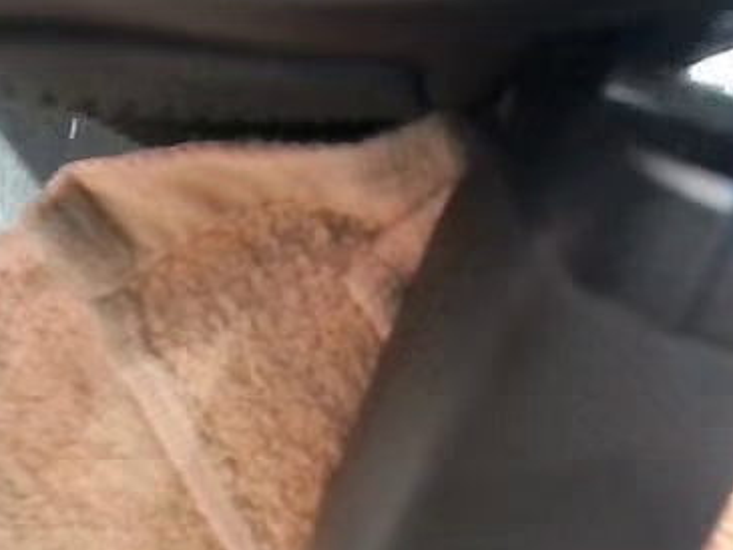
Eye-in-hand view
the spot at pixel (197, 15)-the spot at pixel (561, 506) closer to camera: The spot at pixel (561, 506)
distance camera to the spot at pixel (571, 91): 0.067 m
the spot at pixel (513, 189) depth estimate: 0.063 m
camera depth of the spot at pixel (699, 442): 0.060 m
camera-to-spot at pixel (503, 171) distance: 0.065 m
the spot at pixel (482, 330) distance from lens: 0.060 m
